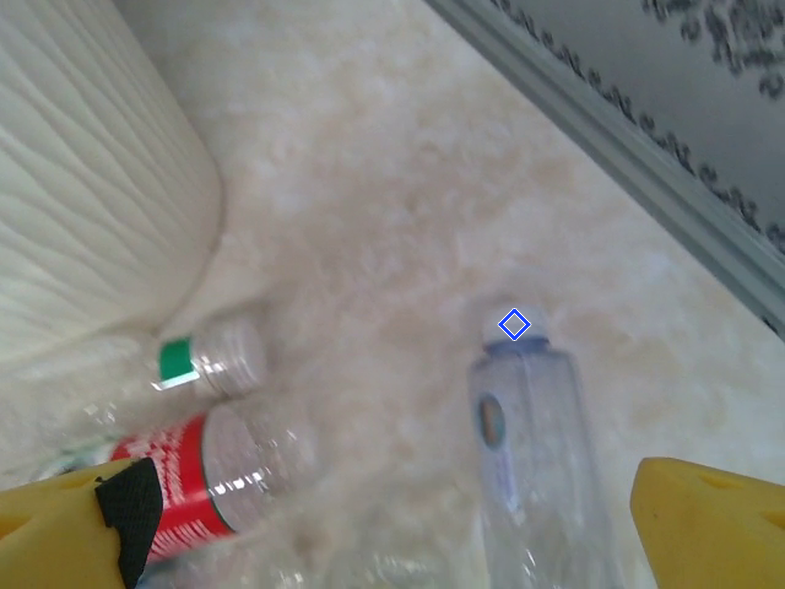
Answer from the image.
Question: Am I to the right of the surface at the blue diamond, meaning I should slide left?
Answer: No

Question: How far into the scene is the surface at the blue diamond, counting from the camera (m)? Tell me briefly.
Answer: Looking through the camera, the surface at the blue diamond is about 0.253 metres away.

